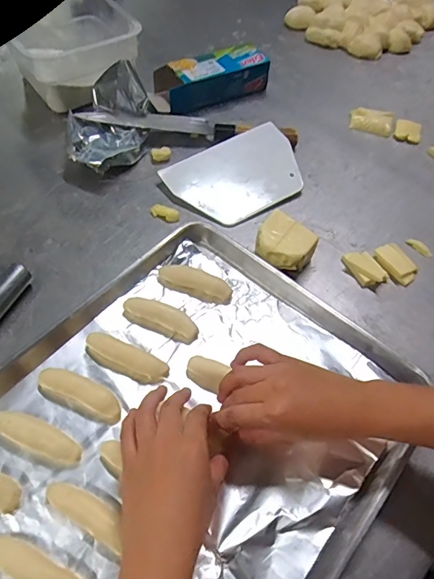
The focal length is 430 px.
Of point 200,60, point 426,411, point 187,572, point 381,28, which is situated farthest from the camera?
point 381,28

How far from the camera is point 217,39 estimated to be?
0.82 metres

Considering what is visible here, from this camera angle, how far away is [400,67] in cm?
78.3

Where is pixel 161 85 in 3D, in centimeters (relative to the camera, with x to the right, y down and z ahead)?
(-8.8, -32.4, 67.8)

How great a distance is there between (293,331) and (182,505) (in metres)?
0.22

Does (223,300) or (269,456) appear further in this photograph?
(223,300)

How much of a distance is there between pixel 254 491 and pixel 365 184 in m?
0.44

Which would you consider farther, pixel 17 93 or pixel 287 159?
pixel 17 93

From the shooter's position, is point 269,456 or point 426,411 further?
point 269,456

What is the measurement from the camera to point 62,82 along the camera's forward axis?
0.62 meters

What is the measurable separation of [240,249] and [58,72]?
0.38m

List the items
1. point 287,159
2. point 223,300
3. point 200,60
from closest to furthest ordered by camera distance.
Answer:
point 223,300, point 287,159, point 200,60

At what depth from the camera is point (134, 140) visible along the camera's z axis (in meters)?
0.62

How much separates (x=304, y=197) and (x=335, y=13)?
475 millimetres

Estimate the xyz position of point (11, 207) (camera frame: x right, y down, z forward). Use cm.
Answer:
(-26.6, -10.6, 55.2)

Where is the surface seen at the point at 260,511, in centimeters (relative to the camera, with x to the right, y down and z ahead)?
(3.7, 18.9, 36.4)

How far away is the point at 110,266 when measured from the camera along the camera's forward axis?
0.51 metres

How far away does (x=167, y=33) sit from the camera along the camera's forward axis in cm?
82.8

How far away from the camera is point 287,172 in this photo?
23.36 inches

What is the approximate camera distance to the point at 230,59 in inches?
26.99

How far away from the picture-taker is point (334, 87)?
0.75 m

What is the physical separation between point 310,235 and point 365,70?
473mm

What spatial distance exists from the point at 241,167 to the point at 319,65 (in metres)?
0.34
